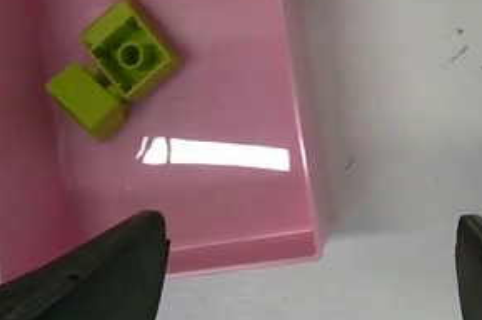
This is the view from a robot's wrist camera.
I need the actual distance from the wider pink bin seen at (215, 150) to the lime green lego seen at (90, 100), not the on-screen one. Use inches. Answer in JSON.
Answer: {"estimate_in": 2.7}
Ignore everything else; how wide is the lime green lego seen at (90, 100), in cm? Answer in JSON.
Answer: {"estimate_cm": 2.1}
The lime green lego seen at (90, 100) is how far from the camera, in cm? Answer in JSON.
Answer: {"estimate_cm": 32.2}
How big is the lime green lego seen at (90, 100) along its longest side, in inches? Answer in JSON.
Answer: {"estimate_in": 1.6}
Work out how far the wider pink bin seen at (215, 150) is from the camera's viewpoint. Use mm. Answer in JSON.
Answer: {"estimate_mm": 351}
